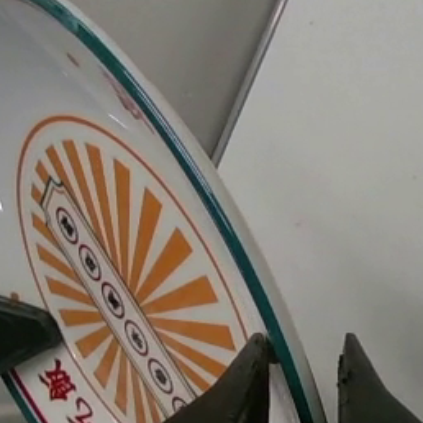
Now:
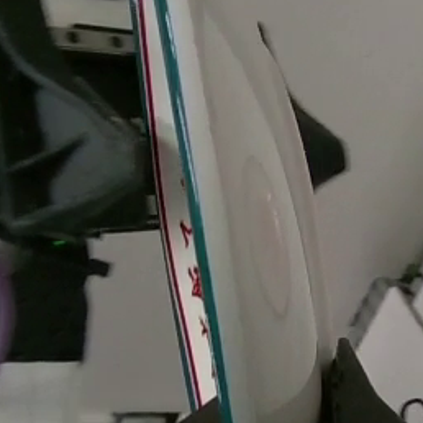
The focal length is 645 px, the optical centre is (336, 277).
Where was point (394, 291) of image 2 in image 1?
hidden
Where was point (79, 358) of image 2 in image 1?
moved
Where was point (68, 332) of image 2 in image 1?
moved
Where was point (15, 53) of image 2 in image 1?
moved
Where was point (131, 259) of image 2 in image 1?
out of view
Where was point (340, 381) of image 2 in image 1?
on the gripper
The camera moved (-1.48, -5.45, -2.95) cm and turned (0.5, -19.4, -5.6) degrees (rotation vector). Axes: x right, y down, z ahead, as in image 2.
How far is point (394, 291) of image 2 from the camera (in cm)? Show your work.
Match in image 1: hidden, so can't triangulate
Estimated depth ≈ 86.0 cm
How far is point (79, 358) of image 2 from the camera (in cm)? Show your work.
Match in image 1: it moved, so can't triangulate
Estimated depth ≈ 39.2 cm
